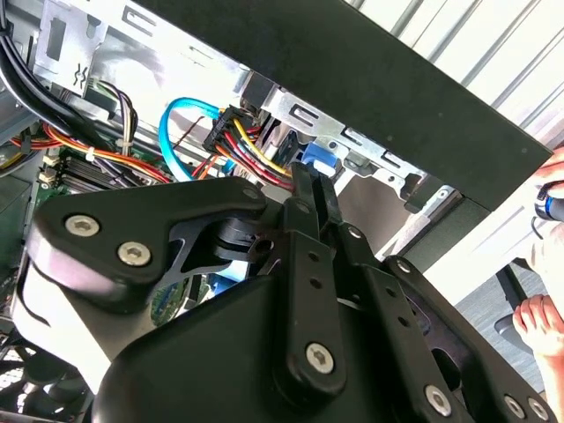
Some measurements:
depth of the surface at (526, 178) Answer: The distance from the camera to the surface at (526, 178) is 6.2 inches.
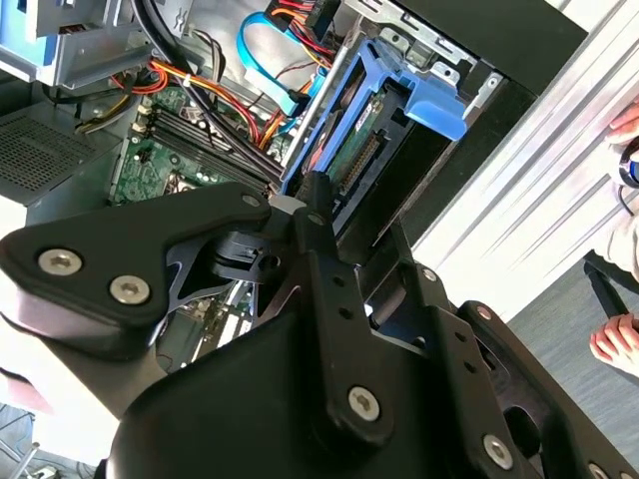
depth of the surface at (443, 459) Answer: The distance from the camera to the surface at (443, 459) is 2.7 inches.
